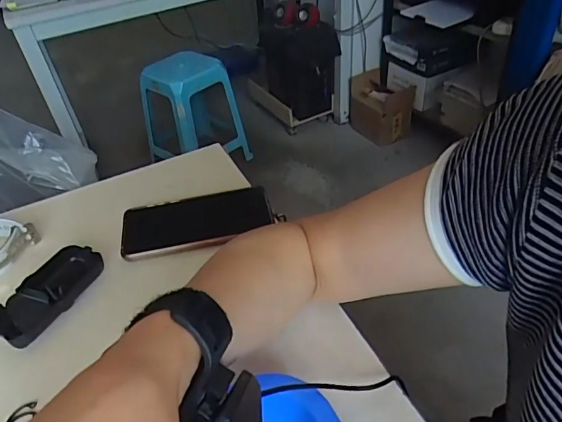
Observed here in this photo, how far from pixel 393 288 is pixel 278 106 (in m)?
1.738

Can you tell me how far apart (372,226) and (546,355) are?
13.2 cm

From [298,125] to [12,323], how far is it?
5.687 ft

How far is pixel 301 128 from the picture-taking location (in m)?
2.051

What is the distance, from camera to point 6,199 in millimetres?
618

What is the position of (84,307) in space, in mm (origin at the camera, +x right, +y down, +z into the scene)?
(-190, 93, 436)

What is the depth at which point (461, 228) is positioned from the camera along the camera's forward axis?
275 mm

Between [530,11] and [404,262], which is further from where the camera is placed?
[530,11]

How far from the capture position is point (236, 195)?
1.749 ft

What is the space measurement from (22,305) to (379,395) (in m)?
0.330

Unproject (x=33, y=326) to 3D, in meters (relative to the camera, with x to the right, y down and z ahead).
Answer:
(-0.227, 0.106, 0.412)

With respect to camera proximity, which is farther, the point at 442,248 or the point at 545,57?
the point at 545,57

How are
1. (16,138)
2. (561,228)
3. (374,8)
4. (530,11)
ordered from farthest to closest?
(374,8), (530,11), (16,138), (561,228)

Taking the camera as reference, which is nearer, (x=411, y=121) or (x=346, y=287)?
(x=346, y=287)

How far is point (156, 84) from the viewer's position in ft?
5.553

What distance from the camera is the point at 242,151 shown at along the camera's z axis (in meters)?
1.920

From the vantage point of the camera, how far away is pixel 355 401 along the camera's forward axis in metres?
0.348

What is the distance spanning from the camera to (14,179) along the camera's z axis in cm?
60.0

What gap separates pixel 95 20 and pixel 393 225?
157.3 cm

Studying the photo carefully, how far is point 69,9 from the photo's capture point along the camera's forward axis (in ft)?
4.807

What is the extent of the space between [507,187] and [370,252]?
0.356 feet

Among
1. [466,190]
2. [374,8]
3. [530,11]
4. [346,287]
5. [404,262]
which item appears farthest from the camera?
[374,8]

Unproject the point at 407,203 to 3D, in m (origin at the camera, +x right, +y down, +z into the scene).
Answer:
(0.088, -0.005, 0.323)
